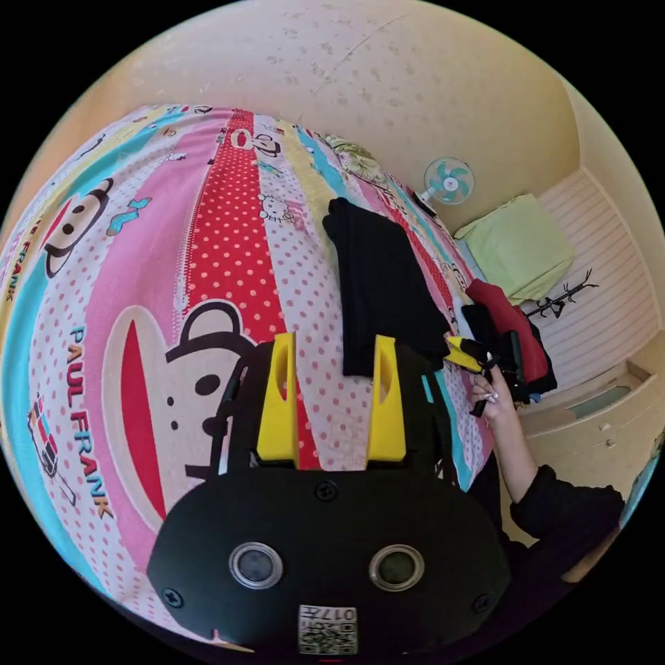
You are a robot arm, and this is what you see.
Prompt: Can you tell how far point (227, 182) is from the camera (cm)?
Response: 26.5 cm

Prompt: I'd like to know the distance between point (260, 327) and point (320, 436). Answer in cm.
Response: 13.7 cm

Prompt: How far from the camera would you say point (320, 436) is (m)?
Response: 0.200 m

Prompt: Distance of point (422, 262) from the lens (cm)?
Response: 61.6 cm

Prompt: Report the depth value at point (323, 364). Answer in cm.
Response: 24.2 cm

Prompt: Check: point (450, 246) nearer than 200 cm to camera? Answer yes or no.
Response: Yes

